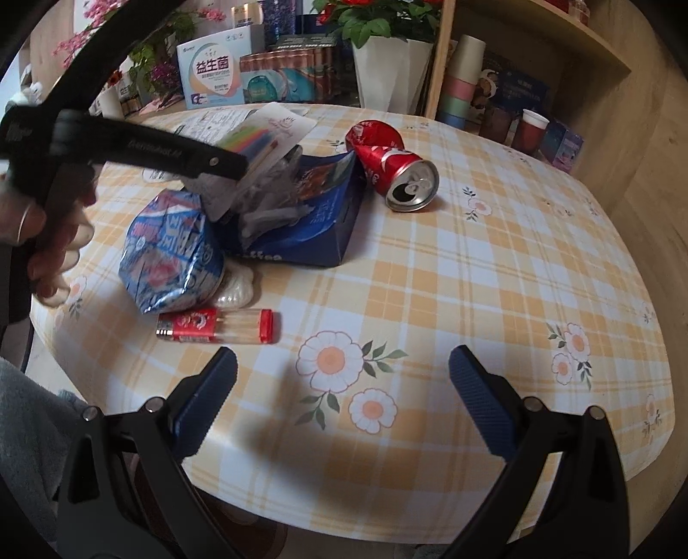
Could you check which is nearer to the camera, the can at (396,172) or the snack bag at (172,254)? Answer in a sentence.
In this photo, of the can at (396,172) and the snack bag at (172,254), the one closer to the camera is the snack bag.

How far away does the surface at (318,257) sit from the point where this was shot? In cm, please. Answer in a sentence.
The surface at (318,257) appears at a camera distance of 18.6 cm.

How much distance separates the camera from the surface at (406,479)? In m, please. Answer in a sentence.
The depth of the surface at (406,479) is 0.109 m.

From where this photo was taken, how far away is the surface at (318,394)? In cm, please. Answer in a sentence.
From the lens, the surface at (318,394) is about 13.9 cm away.

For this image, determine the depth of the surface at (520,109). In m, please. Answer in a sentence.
The surface at (520,109) appears at a camera distance of 0.530 m.

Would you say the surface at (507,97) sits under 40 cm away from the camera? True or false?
False.

